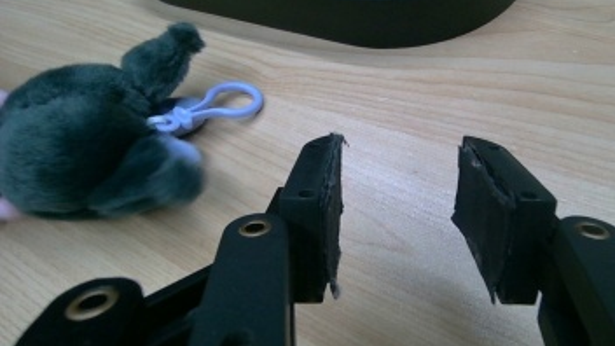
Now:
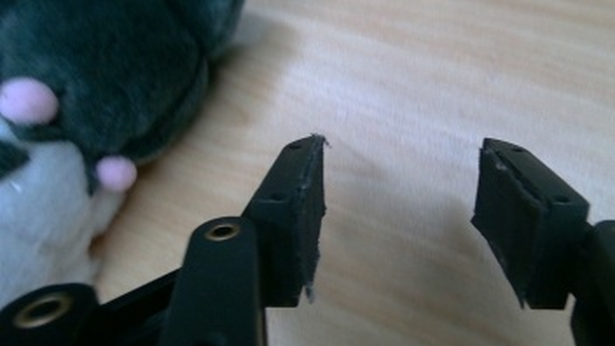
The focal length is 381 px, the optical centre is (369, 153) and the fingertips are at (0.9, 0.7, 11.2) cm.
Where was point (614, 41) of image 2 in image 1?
out of view
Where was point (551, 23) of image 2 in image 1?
[567, 121]
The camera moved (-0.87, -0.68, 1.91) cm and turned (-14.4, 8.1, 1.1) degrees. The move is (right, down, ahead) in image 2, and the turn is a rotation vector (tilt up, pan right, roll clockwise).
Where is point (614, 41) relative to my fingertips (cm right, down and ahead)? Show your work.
In image 1: out of view, so can't triangulate
Depth: about 13.9 cm
Right of the camera = (x - centre x) * depth / focal length = (614 - 369) * 13.9 / 381 = 8.9 cm
Down from the camera = (y - centre y) * depth / focal length = (41 - 153) * 13.9 / 381 = -4.1 cm
From the fingertips = (right, down, depth) - fingertips = (8.9, -4.1, 13.9) - (0.9, 0.7, 11.2) = (8.0, -4.8, 2.7) cm
Between the fingers? no
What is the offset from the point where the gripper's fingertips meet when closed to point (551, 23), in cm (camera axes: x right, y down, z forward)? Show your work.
In image 1: (567, 121)
Lens distortion: small
Corrected for the turn = (567, 121) rotated by (14.4, -8.1, -1.1) degrees = (510, 22)
Parallax in x = 510 - 551 = -41 px
Pixels from centre = 510 - 369 = 141 px
Depth = (focal length * move right - pixels from centre * move ahead) / parallax = (381 * (-0.87) - 141 * 1.91) / (-41) = (-331.47 - 269.31) / (-41) = -600.78 / (-41) = 14.7 cm
Right of the camera = (x - centre x) * depth / focal length = (551 - 369) * 14.7 / 381 = 7.0 cm
Down from the camera = (y - centre y) * depth / focal length = (23 - 153) * 14.7 / 381 = -5.0 cm
From the fingertips = (right, down, depth) - fingertips = (7.0, -5.0, 14.7) - (0.9, 0.7, 11.2) = (6.1, -5.7, 3.5) cm
Between the fingers? no
